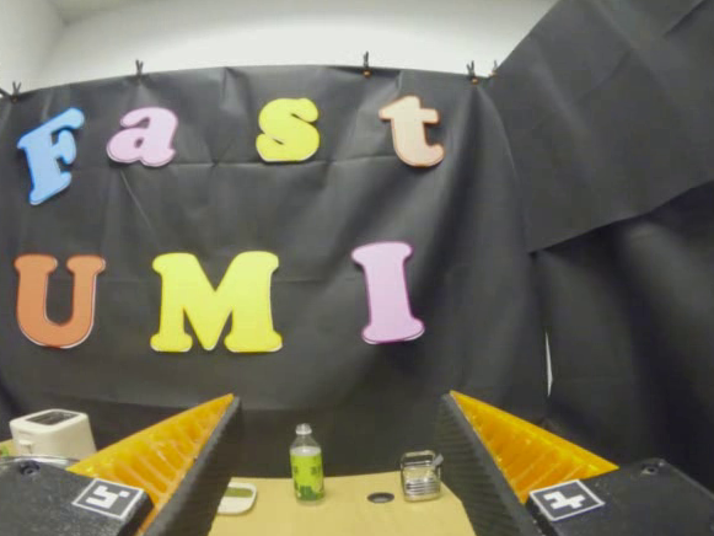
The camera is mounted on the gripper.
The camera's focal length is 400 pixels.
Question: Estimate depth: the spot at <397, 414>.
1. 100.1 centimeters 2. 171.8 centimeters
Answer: 1

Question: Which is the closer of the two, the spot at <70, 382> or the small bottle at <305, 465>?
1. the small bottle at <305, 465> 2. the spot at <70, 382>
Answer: 1

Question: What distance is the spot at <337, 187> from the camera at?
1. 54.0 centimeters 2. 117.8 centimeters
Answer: 2

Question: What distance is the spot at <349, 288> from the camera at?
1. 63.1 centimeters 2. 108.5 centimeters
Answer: 2

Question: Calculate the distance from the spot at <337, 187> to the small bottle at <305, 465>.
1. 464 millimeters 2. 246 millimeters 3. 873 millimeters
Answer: 3

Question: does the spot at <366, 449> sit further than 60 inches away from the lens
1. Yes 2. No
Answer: 2

